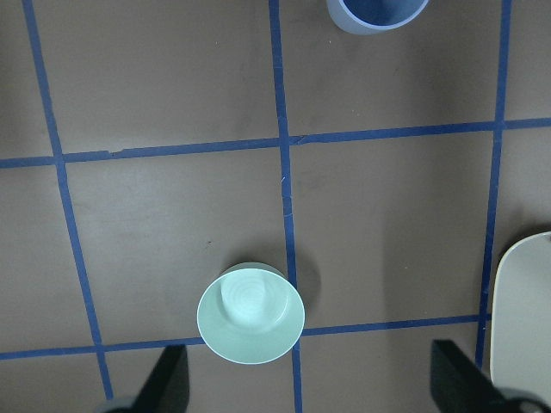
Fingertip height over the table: 30.0cm
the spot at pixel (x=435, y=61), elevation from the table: 0.0cm
